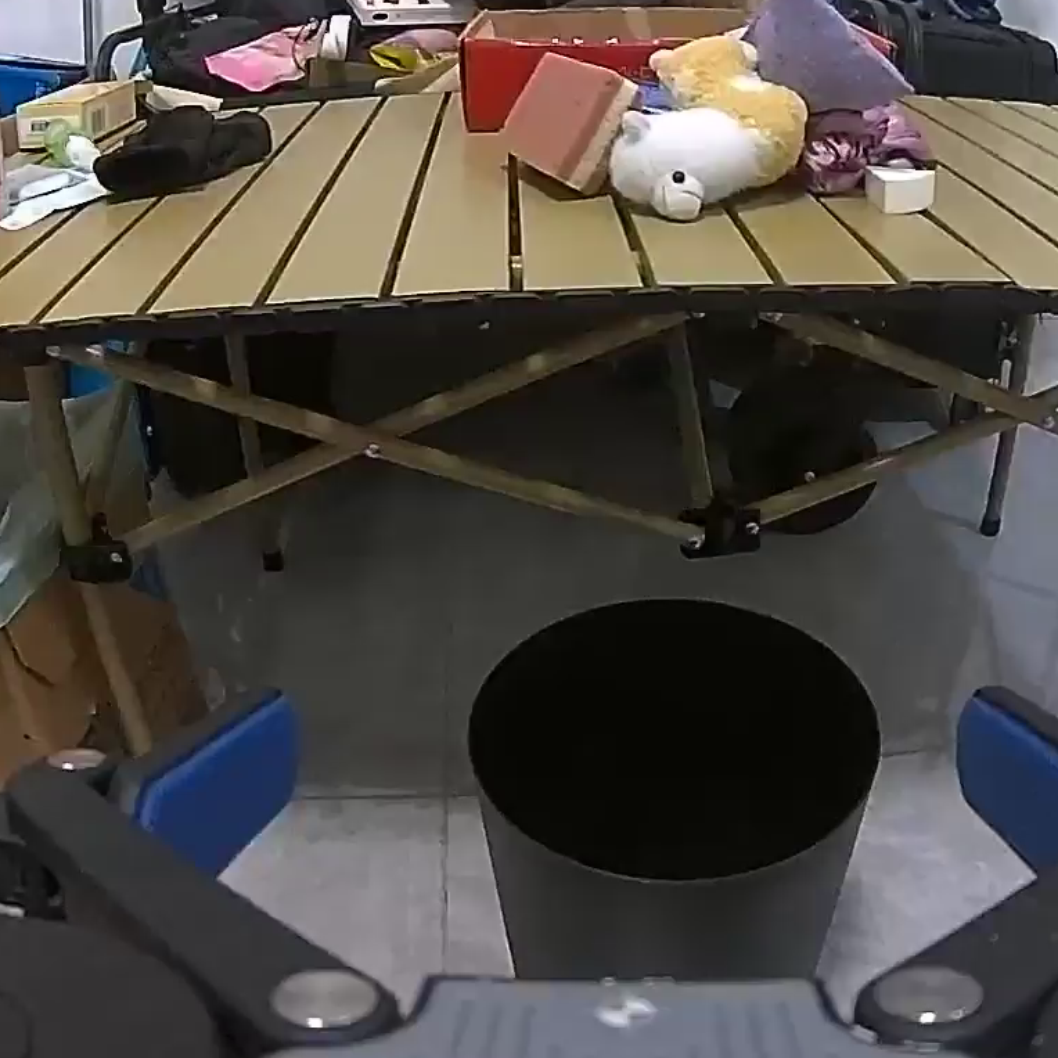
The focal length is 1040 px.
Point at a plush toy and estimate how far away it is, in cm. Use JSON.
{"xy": [734, 130], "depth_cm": 55.4}
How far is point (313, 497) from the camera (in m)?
1.239
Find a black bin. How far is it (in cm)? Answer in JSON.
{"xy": [673, 769], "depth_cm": 67.0}
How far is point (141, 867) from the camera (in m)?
0.071
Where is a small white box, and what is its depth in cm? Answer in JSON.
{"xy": [896, 187], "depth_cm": 58.1}
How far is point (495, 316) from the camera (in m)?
0.463
